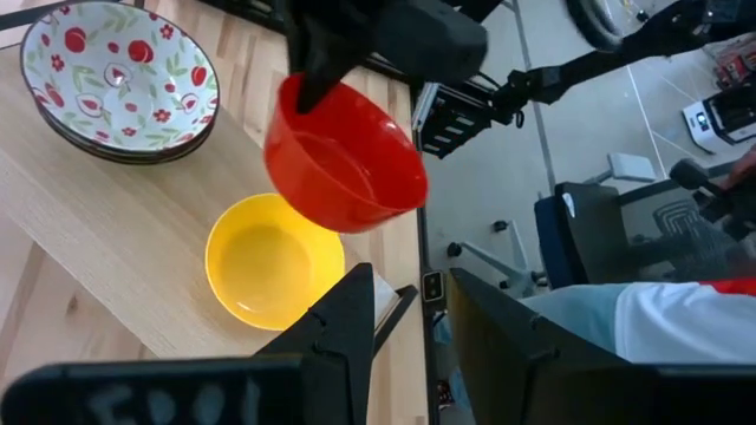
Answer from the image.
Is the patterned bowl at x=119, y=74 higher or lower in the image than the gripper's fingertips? higher
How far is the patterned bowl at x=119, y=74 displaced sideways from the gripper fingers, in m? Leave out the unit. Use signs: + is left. +0.226
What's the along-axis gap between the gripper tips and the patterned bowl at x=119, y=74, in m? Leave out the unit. 0.235
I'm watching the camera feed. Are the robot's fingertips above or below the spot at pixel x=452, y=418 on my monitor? above
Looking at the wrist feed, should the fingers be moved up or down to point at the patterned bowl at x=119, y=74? up
